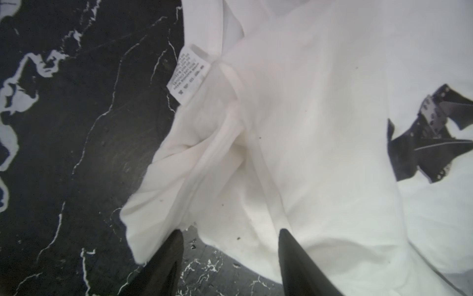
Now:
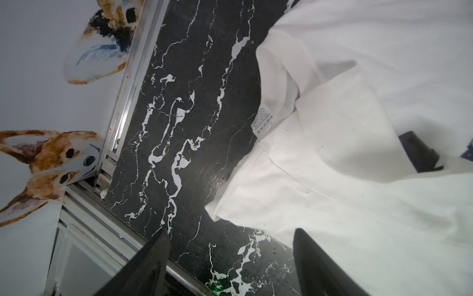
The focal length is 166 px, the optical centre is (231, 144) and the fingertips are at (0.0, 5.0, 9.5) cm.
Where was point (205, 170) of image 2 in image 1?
[70, 116]
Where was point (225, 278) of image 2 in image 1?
out of view
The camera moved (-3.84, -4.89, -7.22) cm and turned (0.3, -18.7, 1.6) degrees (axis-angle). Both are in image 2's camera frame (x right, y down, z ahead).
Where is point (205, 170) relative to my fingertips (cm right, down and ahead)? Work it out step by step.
In image 1: (70, 116)
Lens distortion: small
Corrected for the turn = (70, 116) rotated by (-0.3, 18.7, -1.6) degrees = (152, 125)
Parallax in x = 152 - 205 = -53 px
Pixels from centre = 152 - 231 = -79 px
Depth = (focal length · move right - pixels from centre · move ahead) / parallax = (166 · (-3.84) - (-79) · (-7.22)) / (-53) = (-637.44 - 570.38) / (-53) = -1207.82 / (-53) = 22.8 cm
Right of the camera ≈ -3.6 cm
Down from the camera ≈ 3.3 cm
Offset = (right, down, depth) - fingertips = (-3.6, 3.3, 22.8) - (0.0, 5.0, 9.5) = (-3.6, -1.7, 13.3) cm
Between the fingers? no
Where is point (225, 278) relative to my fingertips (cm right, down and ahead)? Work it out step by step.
In image 1: out of view, so can't triangulate
Estimated depth ≈ 24.0 cm
Right of the camera ≈ -0.9 cm
Down from the camera ≈ 18.2 cm
Offset = (right, down, depth) - fingertips = (-0.9, 18.2, 24.0) - (0.0, 5.0, 9.5) = (-0.9, 13.2, 14.5) cm
Between the fingers? no
